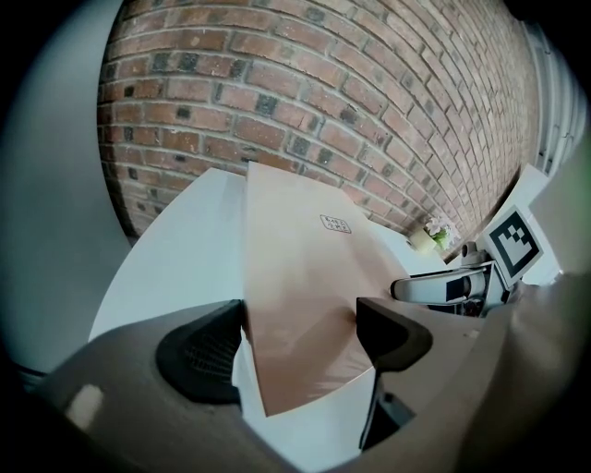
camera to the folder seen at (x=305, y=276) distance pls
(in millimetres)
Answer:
108 mm
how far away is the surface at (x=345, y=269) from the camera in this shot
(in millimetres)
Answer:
125 mm
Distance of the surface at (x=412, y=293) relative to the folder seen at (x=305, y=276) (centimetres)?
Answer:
11.7 cm
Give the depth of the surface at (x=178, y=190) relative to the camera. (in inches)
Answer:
12.3 in
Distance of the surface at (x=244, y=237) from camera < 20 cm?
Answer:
yes
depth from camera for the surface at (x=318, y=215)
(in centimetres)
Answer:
15.7 cm
